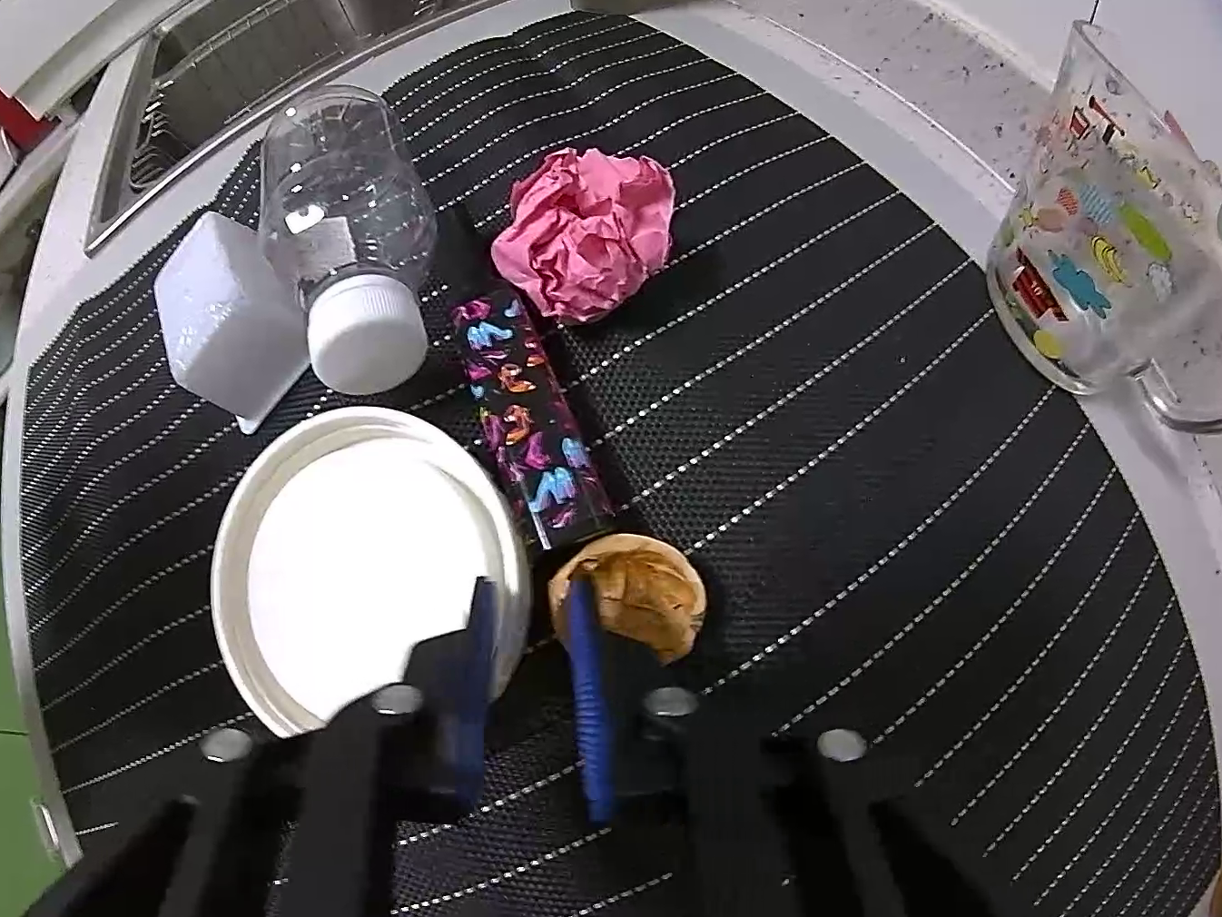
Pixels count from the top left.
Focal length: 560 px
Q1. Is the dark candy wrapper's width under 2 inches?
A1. yep

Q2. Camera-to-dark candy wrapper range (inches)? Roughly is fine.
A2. about 6 inches

